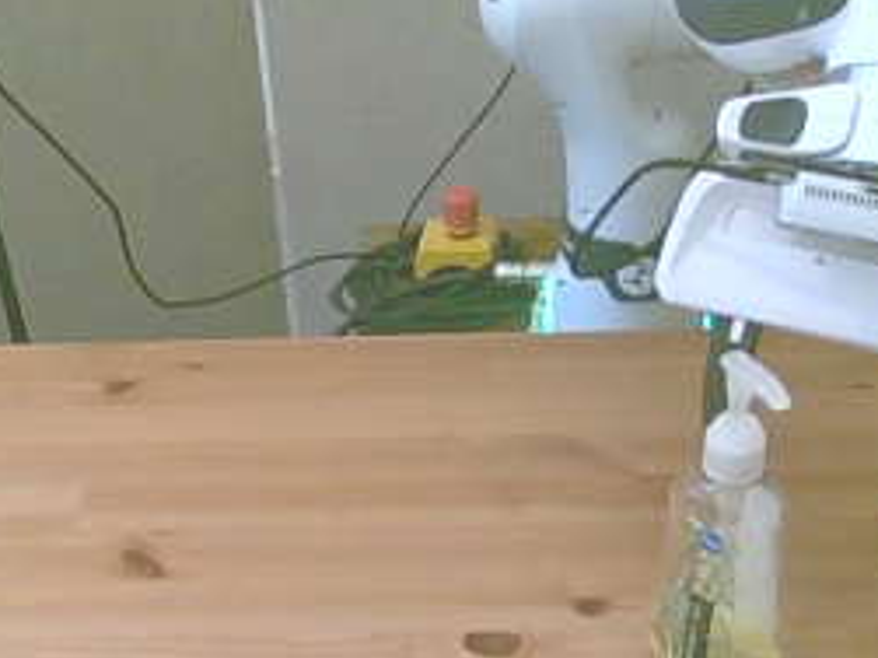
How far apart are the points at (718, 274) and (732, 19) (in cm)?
12.6
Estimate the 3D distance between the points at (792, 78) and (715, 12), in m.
0.064
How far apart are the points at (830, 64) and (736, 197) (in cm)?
7.6
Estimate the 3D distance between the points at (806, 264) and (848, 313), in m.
0.031
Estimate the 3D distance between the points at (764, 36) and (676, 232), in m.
0.105
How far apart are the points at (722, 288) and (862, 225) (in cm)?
7.1
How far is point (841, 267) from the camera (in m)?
0.660
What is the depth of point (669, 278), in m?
0.685
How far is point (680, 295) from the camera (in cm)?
68.5
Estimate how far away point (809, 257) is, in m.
0.664
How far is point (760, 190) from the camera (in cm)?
66.8
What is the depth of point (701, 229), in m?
0.679
